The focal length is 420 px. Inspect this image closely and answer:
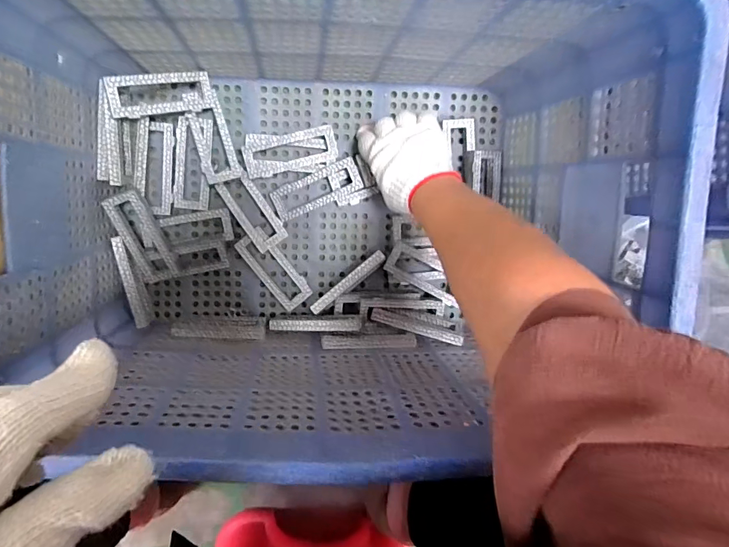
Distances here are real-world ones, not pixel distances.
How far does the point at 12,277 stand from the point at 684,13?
1.719 feet

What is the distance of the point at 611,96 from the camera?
36.9 cm

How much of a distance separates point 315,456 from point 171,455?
10.2 centimetres

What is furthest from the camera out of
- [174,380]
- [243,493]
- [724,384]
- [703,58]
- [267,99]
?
[243,493]

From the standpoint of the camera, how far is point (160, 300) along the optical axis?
0.531 m

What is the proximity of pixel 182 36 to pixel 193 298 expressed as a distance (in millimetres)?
312

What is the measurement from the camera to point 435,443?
13.15 inches

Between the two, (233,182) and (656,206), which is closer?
(656,206)

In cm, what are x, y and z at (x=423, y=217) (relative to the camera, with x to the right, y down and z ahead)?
(5.5, -5.5, 40.7)

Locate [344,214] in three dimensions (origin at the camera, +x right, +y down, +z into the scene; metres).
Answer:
(-0.028, -0.079, 0.548)

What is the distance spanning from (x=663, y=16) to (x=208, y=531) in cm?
75.7

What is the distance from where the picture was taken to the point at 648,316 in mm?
344

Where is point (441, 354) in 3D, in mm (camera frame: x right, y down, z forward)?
(85, 91, 505)

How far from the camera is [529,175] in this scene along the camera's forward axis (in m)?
0.498

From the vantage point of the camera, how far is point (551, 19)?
1.106ft

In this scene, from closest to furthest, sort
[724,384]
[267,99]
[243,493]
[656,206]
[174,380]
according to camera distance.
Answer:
[724,384] → [656,206] → [174,380] → [267,99] → [243,493]

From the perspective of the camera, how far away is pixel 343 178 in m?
0.523

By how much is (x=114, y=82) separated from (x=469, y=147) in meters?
0.418

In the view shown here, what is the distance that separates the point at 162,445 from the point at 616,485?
0.276 meters

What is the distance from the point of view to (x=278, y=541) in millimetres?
582

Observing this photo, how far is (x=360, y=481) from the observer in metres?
0.309
